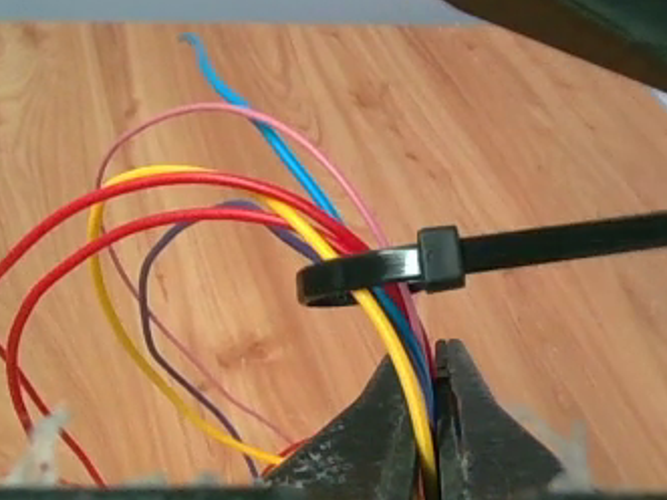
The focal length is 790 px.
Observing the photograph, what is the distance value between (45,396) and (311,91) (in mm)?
305

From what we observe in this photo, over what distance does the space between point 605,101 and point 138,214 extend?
0.41 m

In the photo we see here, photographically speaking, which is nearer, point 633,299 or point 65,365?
point 65,365

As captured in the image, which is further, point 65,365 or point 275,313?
point 275,313

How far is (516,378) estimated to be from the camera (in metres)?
0.43

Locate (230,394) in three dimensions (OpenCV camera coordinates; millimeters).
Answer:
(-49, 71, 394)

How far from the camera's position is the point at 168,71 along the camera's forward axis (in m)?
0.58

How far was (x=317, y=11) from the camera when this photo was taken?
700 mm

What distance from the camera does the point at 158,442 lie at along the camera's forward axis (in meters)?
0.37

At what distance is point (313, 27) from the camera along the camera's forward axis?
2.168ft

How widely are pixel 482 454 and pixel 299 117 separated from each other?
0.49 meters

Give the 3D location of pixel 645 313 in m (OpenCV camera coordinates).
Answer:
(0.200, 0.041, 0.481)

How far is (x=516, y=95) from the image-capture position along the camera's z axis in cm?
64.0

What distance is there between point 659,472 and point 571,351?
8.5cm

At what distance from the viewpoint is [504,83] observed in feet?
2.14

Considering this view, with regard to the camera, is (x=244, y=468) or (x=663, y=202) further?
(x=663, y=202)

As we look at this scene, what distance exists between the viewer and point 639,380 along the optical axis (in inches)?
17.33

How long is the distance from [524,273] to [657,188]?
0.559 feet

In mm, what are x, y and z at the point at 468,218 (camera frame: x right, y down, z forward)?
(91, -21, 518)

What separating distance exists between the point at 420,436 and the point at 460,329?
0.35 m

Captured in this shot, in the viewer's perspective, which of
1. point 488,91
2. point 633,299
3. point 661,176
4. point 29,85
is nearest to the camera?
point 633,299

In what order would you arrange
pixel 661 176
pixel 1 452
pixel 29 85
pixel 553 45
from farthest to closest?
pixel 661 176 > pixel 29 85 > pixel 1 452 > pixel 553 45

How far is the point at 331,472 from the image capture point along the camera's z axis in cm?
8.4
